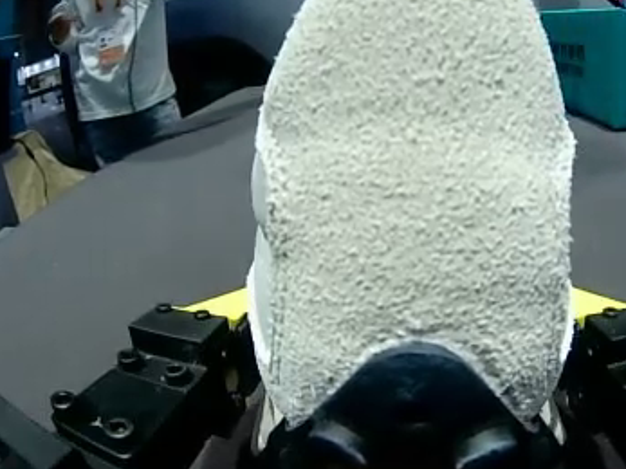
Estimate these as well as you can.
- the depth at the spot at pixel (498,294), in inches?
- 2.3 in
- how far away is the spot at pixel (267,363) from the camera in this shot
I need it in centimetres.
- 7.6 cm
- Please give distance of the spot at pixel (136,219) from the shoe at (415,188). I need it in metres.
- 0.279 m
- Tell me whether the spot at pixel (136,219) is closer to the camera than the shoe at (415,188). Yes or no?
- no
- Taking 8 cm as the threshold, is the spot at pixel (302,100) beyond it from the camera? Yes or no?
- no
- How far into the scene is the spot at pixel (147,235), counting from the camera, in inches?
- 10.3 in
